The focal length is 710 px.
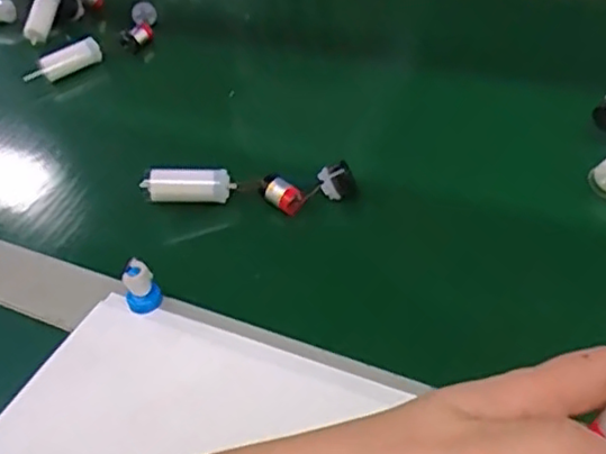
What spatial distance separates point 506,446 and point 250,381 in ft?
0.566

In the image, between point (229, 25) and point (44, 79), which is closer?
point (44, 79)

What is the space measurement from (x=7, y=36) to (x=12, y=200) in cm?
30.4

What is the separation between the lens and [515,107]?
3.341ft

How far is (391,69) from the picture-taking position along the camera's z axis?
96.3cm

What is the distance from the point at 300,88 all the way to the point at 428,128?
0.202 metres

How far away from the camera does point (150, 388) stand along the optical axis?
35.8 cm

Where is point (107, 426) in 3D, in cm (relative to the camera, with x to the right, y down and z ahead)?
(-9.5, 9.7, 34.7)

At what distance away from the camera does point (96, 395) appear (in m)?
0.358

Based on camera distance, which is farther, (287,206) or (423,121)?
(423,121)

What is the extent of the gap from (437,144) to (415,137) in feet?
0.116

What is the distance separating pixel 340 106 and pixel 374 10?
0.134 meters

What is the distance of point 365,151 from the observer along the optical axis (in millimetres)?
1014

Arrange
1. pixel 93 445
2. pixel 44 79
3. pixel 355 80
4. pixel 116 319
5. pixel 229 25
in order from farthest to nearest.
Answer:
1. pixel 355 80
2. pixel 229 25
3. pixel 44 79
4. pixel 116 319
5. pixel 93 445

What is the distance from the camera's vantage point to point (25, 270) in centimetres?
45.3

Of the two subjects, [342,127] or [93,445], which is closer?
[93,445]

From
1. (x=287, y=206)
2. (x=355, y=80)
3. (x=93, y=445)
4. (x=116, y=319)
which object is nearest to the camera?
(x=93, y=445)

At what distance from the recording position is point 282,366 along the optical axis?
0.357 metres

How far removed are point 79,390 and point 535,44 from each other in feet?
2.698

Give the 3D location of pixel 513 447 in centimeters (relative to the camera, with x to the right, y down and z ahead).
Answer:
(6.1, 6.4, 20.7)

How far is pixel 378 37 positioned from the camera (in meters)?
0.930

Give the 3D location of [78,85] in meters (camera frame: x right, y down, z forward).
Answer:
(-0.194, -0.122, 0.617)

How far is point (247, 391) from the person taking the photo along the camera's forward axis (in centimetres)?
35.5
